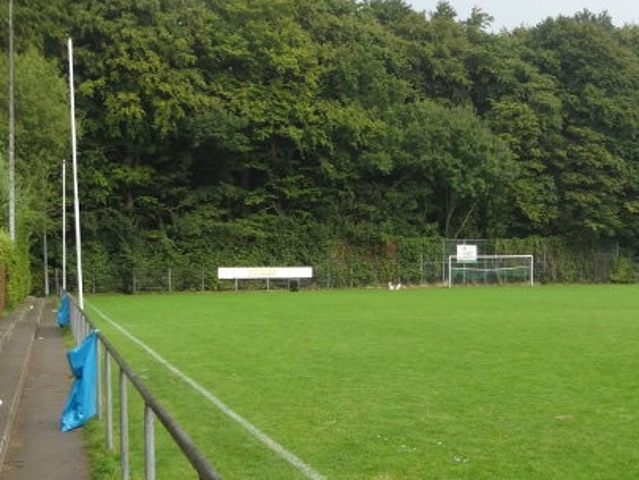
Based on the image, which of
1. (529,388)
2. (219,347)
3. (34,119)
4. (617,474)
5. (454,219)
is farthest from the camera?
(454,219)

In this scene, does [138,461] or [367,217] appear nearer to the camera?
[138,461]

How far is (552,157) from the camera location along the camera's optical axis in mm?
61740

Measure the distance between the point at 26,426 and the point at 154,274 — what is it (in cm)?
4091

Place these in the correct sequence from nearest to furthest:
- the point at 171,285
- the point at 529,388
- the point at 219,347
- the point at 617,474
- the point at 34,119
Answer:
the point at 617,474, the point at 529,388, the point at 219,347, the point at 34,119, the point at 171,285

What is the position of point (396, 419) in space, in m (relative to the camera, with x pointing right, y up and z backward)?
(0.77, -1.79, -8.68)

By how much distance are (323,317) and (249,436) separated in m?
17.0

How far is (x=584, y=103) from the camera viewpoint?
6262cm

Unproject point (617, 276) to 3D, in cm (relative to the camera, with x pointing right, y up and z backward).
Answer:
(2113, -254, -6067)

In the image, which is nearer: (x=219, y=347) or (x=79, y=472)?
(x=79, y=472)

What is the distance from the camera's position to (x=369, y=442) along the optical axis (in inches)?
298

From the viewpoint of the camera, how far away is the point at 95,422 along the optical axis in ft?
28.7

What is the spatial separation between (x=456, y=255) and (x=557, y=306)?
25405mm

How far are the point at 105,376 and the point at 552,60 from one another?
60289 mm

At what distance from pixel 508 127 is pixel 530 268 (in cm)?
1006

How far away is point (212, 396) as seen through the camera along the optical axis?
10.5m

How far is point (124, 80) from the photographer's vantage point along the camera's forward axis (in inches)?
1961

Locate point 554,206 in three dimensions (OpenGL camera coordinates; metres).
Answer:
(16.61, 2.36, -61.18)

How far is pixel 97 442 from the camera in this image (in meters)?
7.78

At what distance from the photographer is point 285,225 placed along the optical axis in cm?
5367

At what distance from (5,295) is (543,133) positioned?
43.8 m

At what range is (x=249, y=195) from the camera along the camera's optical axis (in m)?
53.4

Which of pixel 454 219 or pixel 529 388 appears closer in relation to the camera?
pixel 529 388
